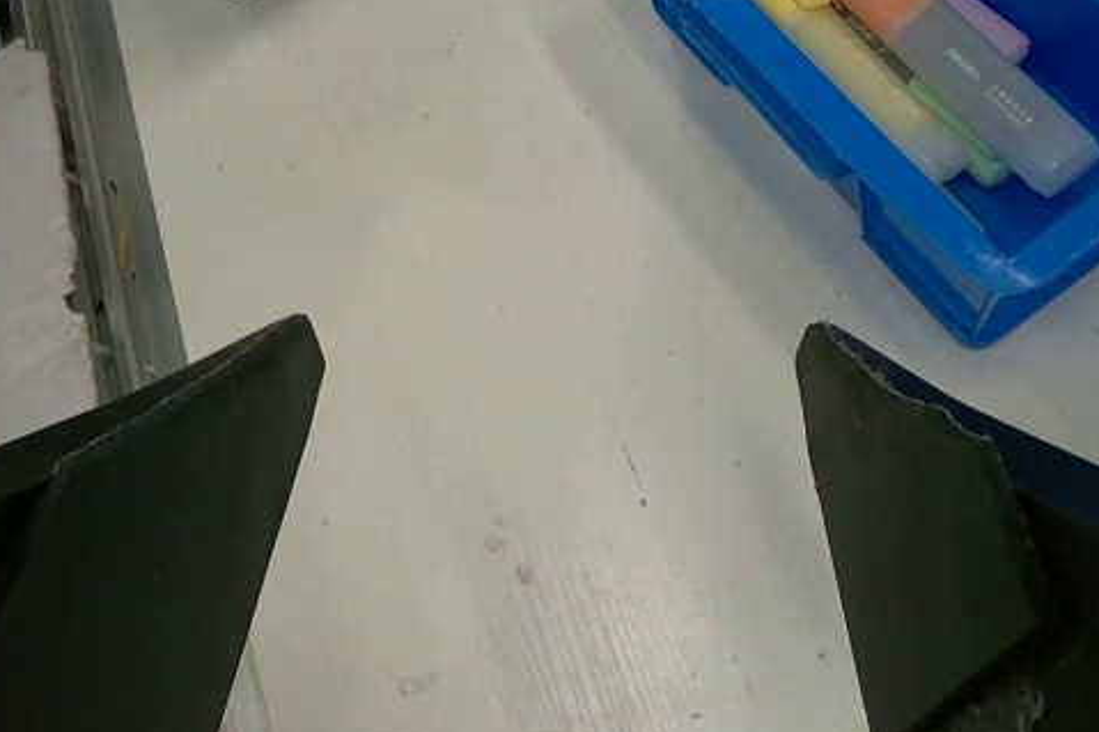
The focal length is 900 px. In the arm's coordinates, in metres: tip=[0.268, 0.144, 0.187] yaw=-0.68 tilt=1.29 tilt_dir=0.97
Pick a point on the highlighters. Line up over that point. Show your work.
Highlighters: pixel (909, 51)
Spot straight below the gripper: (700, 482)
Gap right in the picture ~ 0.080 m
Gap up in the picture ~ 0.133 m
Picture right, in the arm's axes = (cos(yaw), sin(yaw)) = (cos(-0.68), sin(-0.68)) = (0.778, -0.629)
Picture up, in the arm's axes = (-sin(yaw), cos(yaw)) = (0.629, 0.778)
Move = gap right * picture right + gap up * picture up = 0.080 * (0.778, -0.629) + 0.133 * (0.629, 0.778) = (0.146, 0.053) m
New position = tip + move = (0.268, 0.144) + (0.146, 0.053) = (0.414, 0.197) m
Length of the move = sqrt(0.146**2 + 0.053**2) = 0.155 m
Lined up before the move (within 0.02 m)? 0.155 >= 0.02, so no
